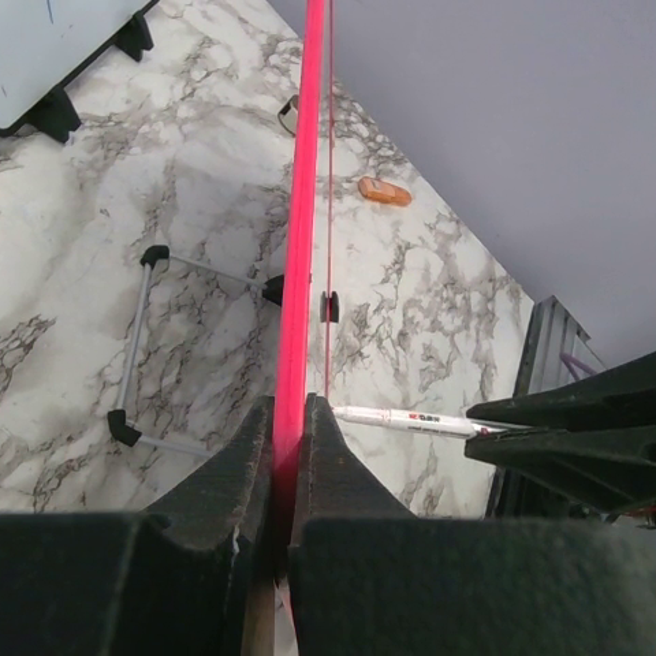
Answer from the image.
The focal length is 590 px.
What's the fingertip-to-target distance if the target is the white marker near (418, 422)?

14.4 centimeters.

How far would my fingertips travel in a straight line to get to the pink strip near (297, 269)?

3.7 centimeters.

Left or right of the gripper: the whiteboard near (19, 41)?

Left.

